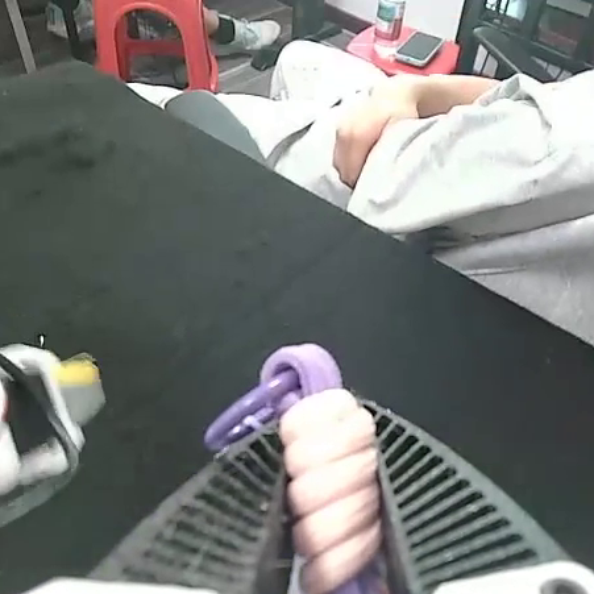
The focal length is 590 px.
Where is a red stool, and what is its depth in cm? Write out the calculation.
Location: (116, 46)
Edge pixels: (96, 45), (208, 45)
Size in the image = 208 - 96 = 112 px
True size: about 28.8 cm
Depth = focal length * true size / size in the image = 590 * 28.8 / 112 = 151.7 cm
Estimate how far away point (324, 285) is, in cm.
48.2
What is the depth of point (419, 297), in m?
0.486
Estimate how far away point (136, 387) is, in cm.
40.0
